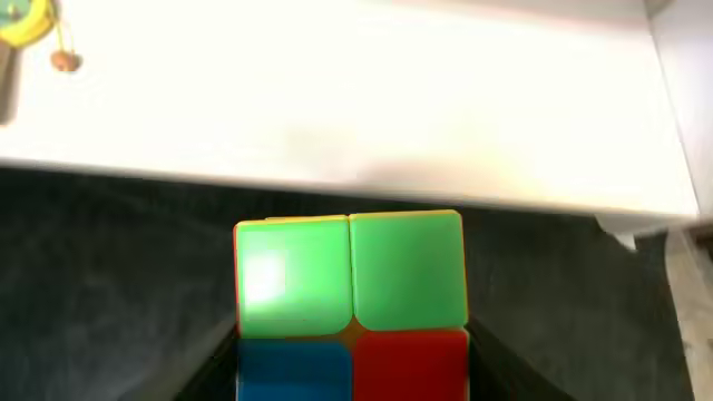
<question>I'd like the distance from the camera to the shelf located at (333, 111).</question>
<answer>Roughly 0.237 metres.</answer>
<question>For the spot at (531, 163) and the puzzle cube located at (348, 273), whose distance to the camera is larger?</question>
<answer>That's the spot at (531, 163).</answer>
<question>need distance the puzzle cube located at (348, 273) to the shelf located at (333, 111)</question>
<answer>0.174 metres or so.</answer>
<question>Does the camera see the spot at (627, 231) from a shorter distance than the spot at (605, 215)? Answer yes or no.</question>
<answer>no</answer>
